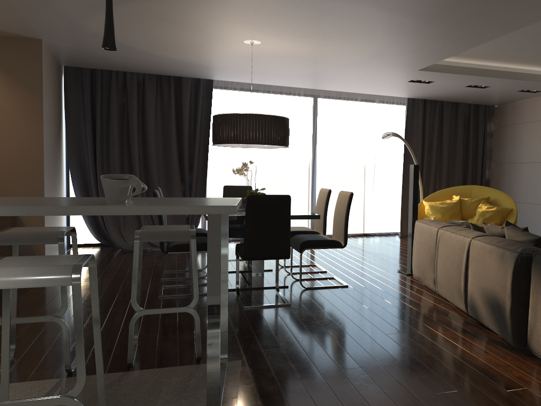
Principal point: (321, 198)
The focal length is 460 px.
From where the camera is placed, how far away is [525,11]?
379cm

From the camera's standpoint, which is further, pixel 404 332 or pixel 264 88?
pixel 264 88

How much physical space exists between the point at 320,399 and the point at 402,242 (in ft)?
18.5

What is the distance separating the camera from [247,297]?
4.25 m

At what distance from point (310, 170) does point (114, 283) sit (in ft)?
13.5

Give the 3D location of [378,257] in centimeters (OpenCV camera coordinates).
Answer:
(78, 82, 645)

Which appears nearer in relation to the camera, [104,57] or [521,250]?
[521,250]

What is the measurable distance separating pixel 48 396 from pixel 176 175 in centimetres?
564

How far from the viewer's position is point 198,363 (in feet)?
9.14

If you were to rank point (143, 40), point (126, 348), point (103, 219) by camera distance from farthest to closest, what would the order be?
point (103, 219) > point (143, 40) > point (126, 348)

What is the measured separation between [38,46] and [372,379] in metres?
4.78

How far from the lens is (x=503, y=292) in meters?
3.19

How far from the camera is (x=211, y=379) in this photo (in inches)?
84.8

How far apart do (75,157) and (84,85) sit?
39.5 inches

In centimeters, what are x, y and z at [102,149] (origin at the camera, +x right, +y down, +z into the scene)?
(-312, -69, 662)

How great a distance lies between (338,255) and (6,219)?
3939mm

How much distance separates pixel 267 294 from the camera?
439 centimetres

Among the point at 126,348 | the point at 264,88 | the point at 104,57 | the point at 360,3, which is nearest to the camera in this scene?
the point at 126,348

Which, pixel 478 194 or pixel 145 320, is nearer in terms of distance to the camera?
pixel 145 320

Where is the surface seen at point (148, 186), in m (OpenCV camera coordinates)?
(-2.57, -0.17, 6.90)

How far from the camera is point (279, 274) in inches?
206

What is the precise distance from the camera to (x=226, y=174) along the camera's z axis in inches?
297

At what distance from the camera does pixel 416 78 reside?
21.4 feet
